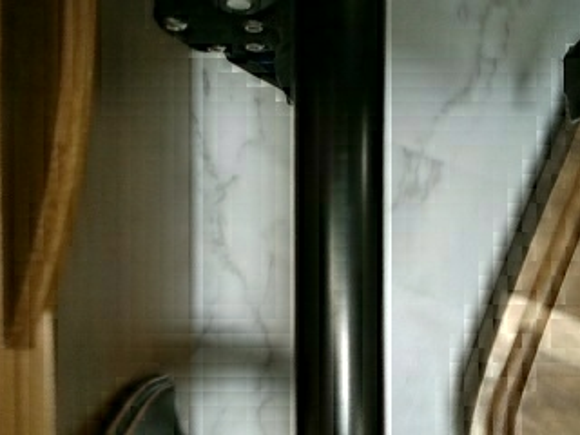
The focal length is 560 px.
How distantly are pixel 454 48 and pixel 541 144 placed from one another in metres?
0.047

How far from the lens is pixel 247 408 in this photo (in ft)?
0.689

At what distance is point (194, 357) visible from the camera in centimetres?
21.1

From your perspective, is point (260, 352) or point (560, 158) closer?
point (560, 158)

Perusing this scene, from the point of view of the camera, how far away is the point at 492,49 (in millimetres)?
201

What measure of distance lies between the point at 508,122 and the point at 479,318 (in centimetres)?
7.2

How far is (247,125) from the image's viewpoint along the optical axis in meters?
0.209

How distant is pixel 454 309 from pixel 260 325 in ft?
0.236

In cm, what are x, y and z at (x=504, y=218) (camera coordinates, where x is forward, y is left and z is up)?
(20.1, -7.9, 0.0)

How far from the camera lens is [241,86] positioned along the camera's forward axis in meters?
0.209

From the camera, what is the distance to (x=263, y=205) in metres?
0.209

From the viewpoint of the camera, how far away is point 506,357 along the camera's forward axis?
0.187 meters

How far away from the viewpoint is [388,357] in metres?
0.205

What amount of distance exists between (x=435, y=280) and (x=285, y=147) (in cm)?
7.4

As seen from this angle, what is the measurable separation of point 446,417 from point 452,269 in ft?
0.179

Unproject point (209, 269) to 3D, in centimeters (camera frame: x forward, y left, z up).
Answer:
(21.1, 3.0, -1.9)

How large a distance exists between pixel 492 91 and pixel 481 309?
8.0cm

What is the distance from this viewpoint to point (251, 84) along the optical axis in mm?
209

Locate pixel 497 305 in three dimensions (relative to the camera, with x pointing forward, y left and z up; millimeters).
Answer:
(194, -73, -31)

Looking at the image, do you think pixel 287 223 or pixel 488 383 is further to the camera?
pixel 287 223
